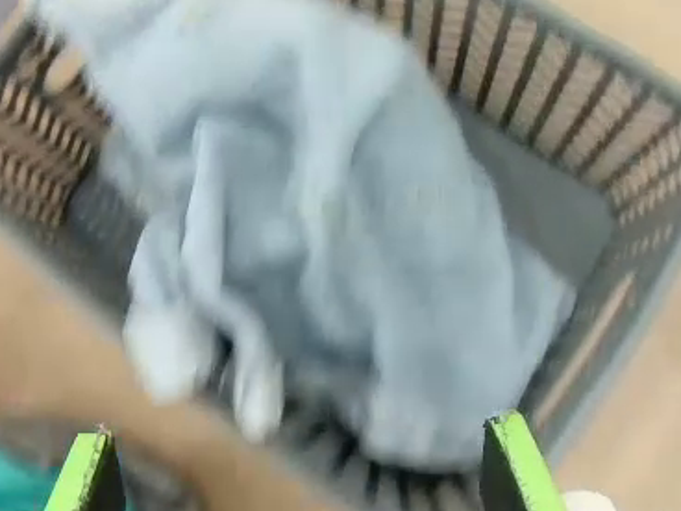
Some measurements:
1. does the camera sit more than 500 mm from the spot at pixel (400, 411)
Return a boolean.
False
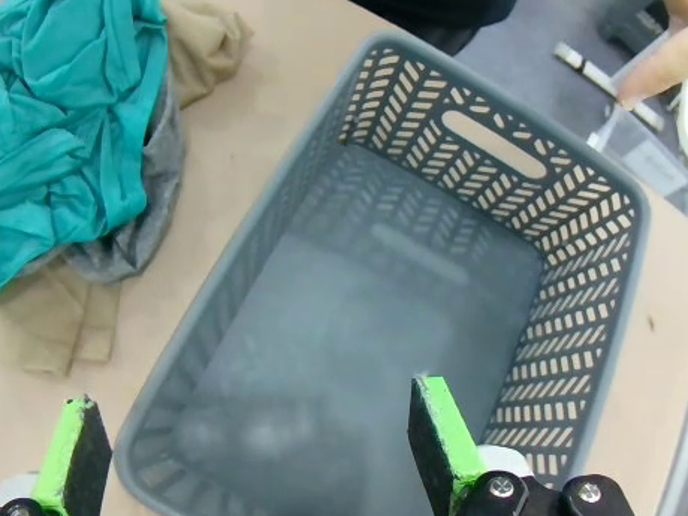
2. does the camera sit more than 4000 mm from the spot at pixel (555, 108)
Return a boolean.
False
